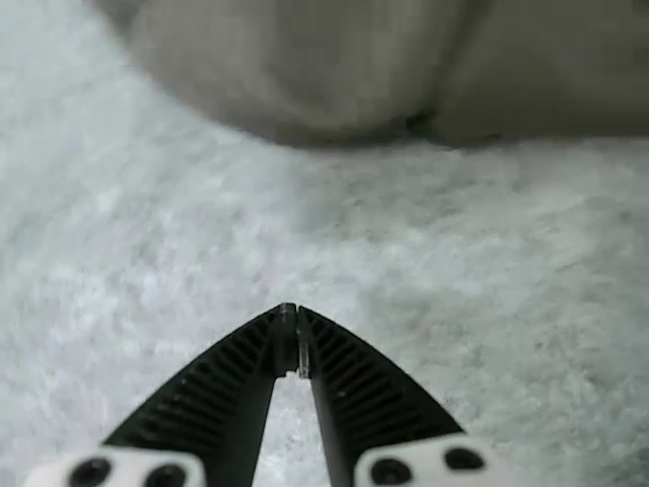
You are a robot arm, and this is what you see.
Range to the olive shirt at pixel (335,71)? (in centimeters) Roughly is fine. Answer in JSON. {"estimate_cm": 13}
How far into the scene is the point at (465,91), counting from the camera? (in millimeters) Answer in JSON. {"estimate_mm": 131}
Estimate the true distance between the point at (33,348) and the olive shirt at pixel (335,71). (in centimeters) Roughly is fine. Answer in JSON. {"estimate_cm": 15}
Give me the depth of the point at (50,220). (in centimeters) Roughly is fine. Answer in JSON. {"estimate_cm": 16}
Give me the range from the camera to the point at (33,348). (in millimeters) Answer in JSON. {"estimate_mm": 178}
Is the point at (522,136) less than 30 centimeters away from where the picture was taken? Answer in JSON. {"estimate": true}
